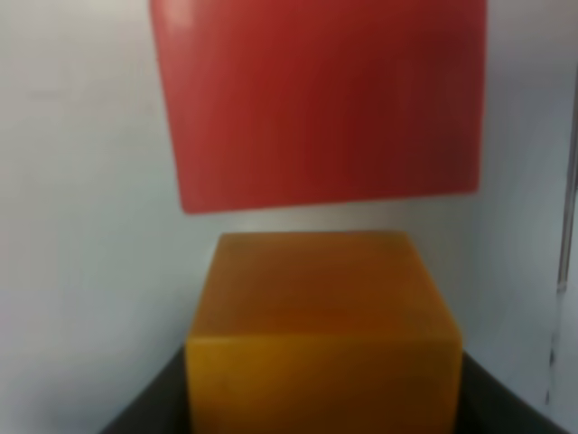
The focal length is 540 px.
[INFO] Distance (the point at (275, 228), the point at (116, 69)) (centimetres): 4.2
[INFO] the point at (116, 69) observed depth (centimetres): 9.6
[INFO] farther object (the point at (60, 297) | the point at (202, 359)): point at (60, 297)
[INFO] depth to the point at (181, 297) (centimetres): 11.3
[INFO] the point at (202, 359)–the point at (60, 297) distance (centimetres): 4.1
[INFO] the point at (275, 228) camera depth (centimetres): 11.1
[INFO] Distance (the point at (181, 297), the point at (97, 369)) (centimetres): 2.5
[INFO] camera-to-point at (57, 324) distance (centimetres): 11.3
